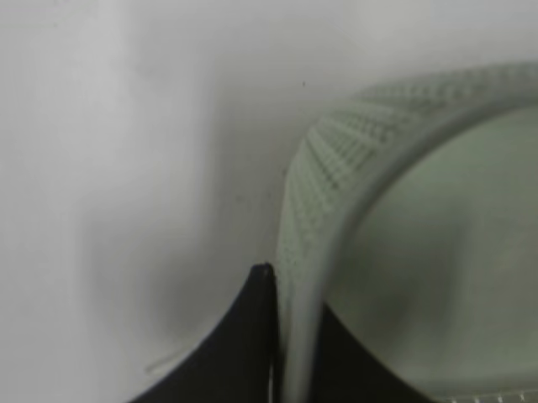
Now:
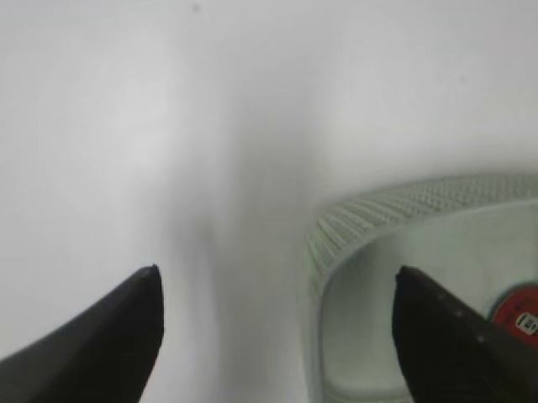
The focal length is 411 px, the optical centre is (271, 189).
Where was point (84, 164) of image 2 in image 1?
out of view
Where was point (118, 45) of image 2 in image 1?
out of view
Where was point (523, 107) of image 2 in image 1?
out of view
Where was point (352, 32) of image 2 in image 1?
out of view
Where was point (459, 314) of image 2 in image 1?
on the gripper
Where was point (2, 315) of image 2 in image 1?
out of view
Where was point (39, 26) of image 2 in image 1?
out of view
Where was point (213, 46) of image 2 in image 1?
out of view
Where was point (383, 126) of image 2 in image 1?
out of view
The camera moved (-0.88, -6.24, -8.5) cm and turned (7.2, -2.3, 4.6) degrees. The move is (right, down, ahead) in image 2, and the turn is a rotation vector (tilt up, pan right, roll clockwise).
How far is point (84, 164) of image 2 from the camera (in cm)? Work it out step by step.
Same point in image 1: out of view, so can't triangulate
Depth by eye ≈ 21.9 cm
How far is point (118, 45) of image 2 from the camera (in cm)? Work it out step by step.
Same point in image 1: out of view, so can't triangulate
Depth by eye ≈ 21.0 cm
